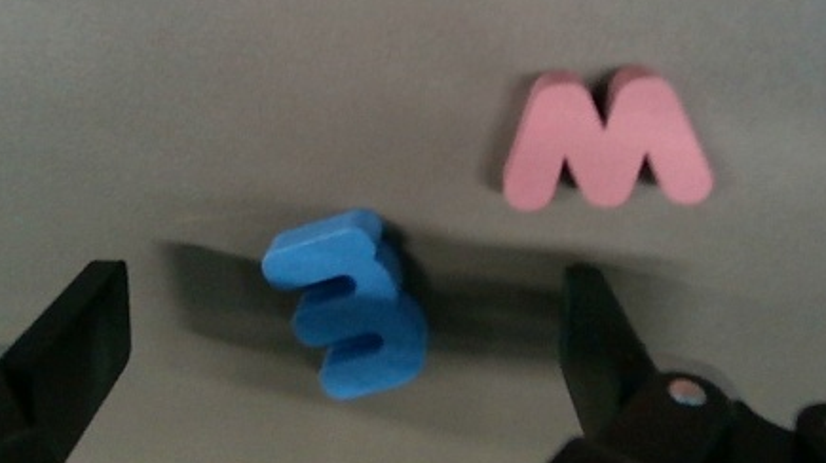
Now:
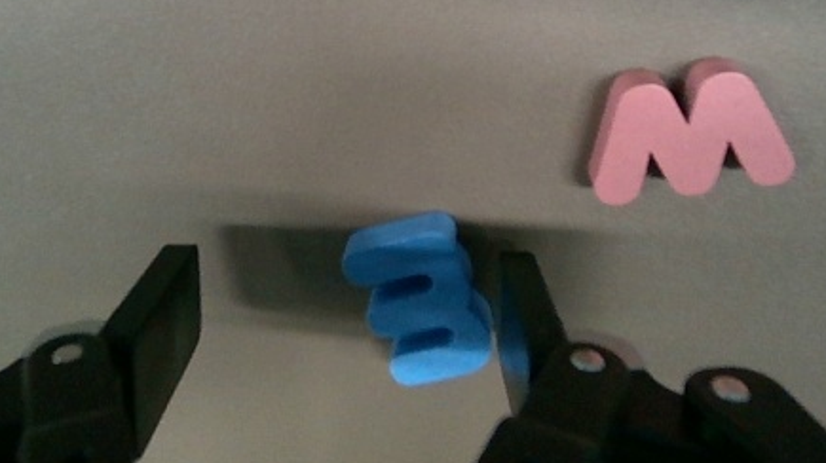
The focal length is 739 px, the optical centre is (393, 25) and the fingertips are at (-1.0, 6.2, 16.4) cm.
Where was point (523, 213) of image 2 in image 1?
[437, 215]
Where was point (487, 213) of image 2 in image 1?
[405, 213]
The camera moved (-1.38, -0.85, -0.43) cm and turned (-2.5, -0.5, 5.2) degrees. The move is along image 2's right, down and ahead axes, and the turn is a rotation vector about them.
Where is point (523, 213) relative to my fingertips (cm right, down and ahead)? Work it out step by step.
Match in image 1: (437, 215)
Lens distortion: small
Without the rotation = (437, 215) rotated by (2.5, 0.5, -5.2) degrees = (458, 176)
Disparity in x = 458 - 523 = -65 px
Pixels from centre = 458 - 393 = 65 px
Depth = (focal length · move right - pixels from centre · move ahead) / disparity = (739 · (-1.38) - 65 · (-0.43)) / (-65) = (-1019.82 - (-27.95)) / (-65) = -991.87 / (-65) = 15.3 cm
Right of the camera = (x - centre x) · depth / focal length = (523 - 393) · 15.3 / 739 = 2.7 cm
Down from the camera = (y - centre y) · depth / focal length = (213 - 25) · 15.3 / 739 = 3.9 cm
Offset = (right, down, depth) - fingertips = (2.7, 3.9, 15.3) - (-1.0, 6.2, 16.4) = (3.7, -2.3, -1.1) cm
Would closing now pinch that exact spot? no
